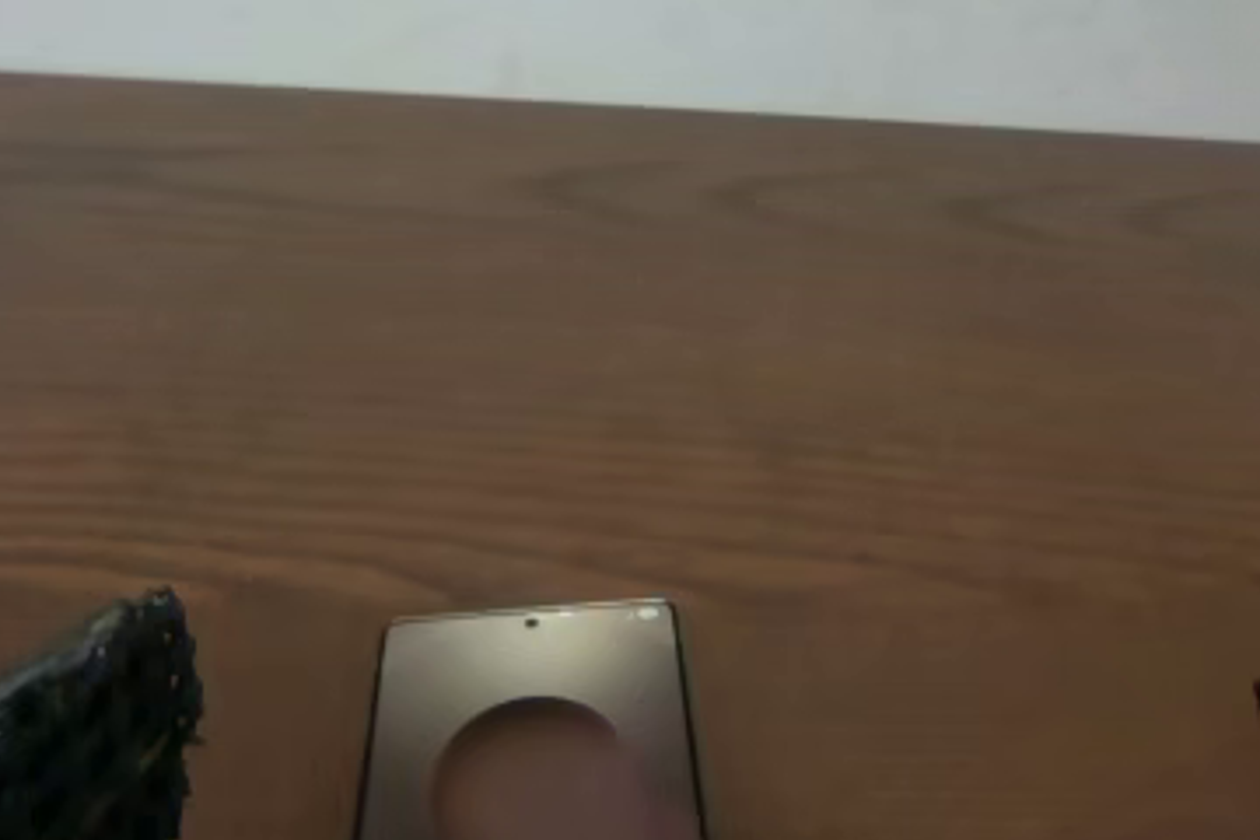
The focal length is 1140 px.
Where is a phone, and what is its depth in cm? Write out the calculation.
Location: (533, 775)
Edge pixels: (369, 749), (694, 749)
Size in the image = 694 - 369 = 325 px
True size ≈ 7.8 cm
Distance = focal length * true size / size in the image = 1140 * 7.8 / 325 = 27.4 cm
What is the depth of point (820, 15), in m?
0.607
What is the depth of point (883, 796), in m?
0.274
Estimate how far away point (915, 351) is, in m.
0.439
